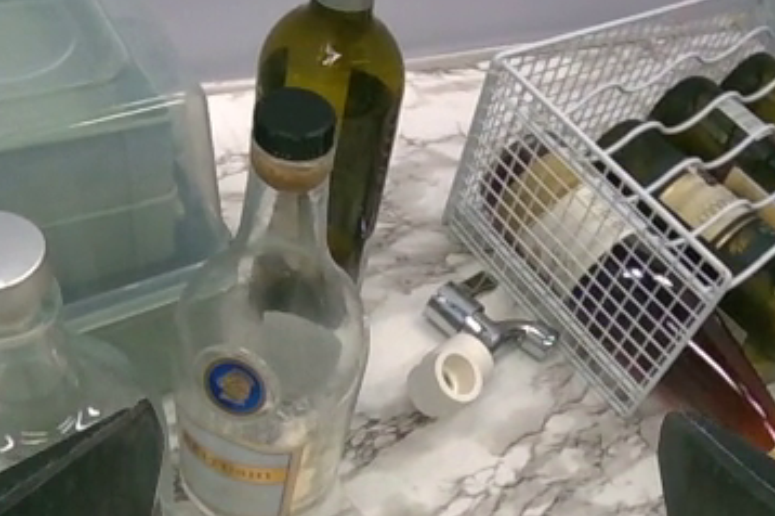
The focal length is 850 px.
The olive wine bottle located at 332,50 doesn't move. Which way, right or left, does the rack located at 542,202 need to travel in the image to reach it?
left
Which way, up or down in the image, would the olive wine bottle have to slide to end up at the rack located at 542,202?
down
